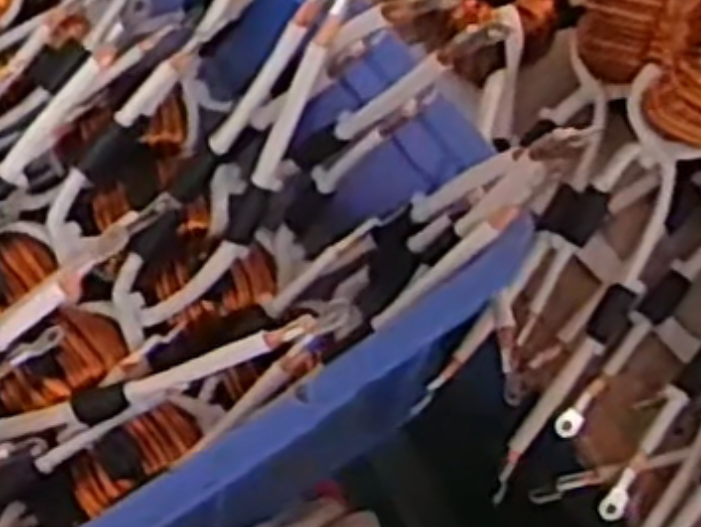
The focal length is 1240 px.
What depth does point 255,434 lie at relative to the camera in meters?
0.51

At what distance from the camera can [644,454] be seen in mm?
652

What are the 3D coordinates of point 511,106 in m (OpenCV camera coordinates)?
(0.091, -0.089, 0.729)

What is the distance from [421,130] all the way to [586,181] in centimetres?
14.2

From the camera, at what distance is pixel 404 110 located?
1.907 ft

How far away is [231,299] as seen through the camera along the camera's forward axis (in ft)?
2.12

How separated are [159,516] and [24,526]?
0.392 ft

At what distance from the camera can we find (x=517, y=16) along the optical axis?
2.374ft

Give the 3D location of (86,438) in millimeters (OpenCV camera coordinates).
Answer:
(-124, 82, 572)

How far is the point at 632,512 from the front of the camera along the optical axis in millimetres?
646

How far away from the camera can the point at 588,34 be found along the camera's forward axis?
71.6cm

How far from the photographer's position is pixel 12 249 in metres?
0.63

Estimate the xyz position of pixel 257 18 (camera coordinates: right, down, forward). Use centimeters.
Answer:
(-5.2, -13.5, 69.6)

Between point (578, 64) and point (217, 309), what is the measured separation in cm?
24.9

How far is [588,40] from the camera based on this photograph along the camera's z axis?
717 millimetres

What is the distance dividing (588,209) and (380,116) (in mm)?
138
